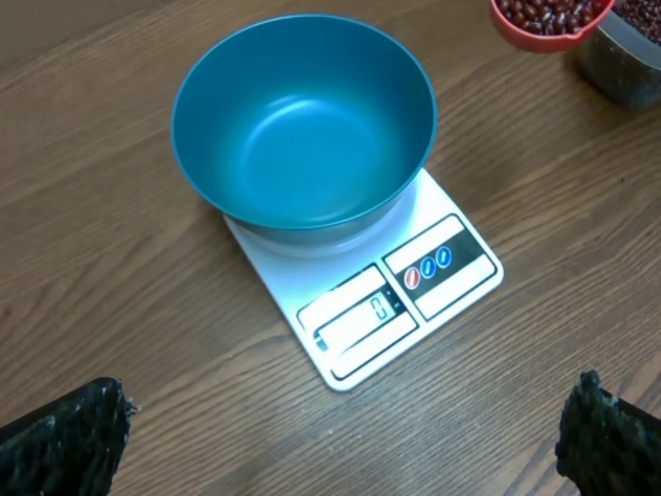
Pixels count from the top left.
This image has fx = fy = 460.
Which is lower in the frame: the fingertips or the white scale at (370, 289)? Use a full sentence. In the frame, the fingertips appear lower than the white scale at (370, 289).
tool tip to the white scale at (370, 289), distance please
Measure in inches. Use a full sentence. The Euclidean distance from the gripper fingertips to the white scale at (370, 289) is 9 in.
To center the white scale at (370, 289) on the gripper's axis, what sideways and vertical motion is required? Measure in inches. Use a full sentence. To center the white scale at (370, 289) on the tool axis, the gripper moves 1 in to the right and 4 in down.
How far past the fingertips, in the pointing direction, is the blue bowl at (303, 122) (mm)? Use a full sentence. Ignoring sideways offset, the blue bowl at (303, 122) is ahead of the fingertips along the gripper's pointing direction by 295 mm.
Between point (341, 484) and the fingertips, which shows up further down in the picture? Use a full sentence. Point (341, 484) is further down in the picture.
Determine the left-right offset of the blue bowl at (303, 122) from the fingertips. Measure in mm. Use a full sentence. The sideways correction needed to align the end effector with the blue bowl at (303, 122) is 37 mm to the left.
